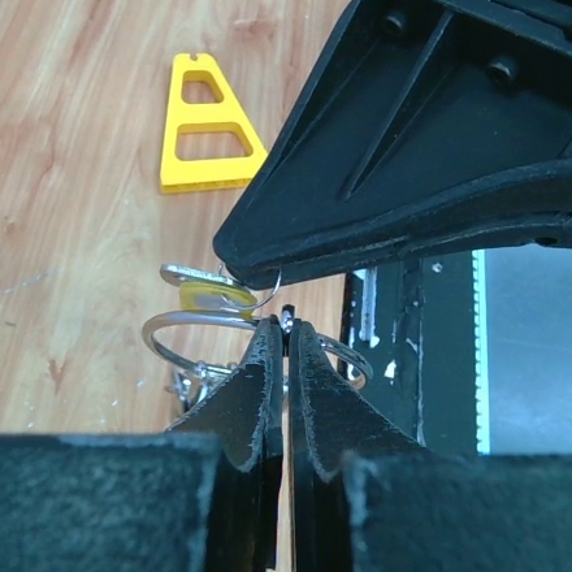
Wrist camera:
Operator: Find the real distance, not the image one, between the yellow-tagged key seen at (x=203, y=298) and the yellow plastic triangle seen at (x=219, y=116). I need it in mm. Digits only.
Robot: 339
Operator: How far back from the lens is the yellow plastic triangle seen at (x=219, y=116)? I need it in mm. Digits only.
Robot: 476
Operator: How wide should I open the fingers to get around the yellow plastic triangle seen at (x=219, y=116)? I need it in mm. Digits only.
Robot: 70
